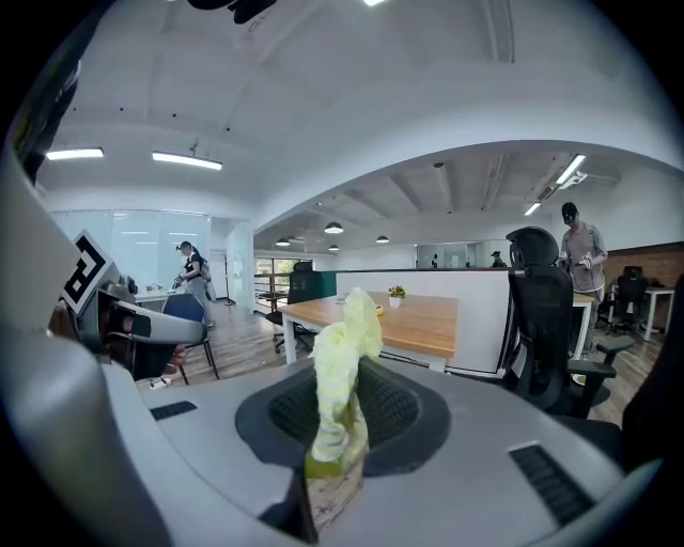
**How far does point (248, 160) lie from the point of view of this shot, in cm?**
Approx. 280.9 centimeters.

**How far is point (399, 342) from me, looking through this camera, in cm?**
Approx. 54.2 centimeters.

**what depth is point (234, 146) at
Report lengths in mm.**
Approx. 2318 millimeters.

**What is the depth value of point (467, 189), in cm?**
Approx. 378.9 centimeters.

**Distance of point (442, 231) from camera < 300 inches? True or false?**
True.

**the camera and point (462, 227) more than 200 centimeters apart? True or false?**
True.

